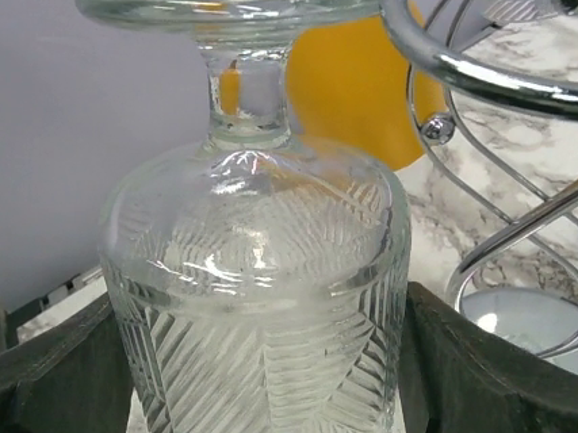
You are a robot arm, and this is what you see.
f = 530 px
* **depth at the spot at [180, 80]:** 54.0 cm
* **closest to lens, the spot at [103, 96] or the spot at [182, 384]:** The spot at [182, 384]
* **measured depth of the spot at [52, 299]:** 56.7 cm
* **measured depth of the spot at [225, 207]:** 10.9 cm
* **depth to the spot at [20, 263]:** 56.3 cm
* **distance from camera to the spot at [512, 414]:** 7.3 cm
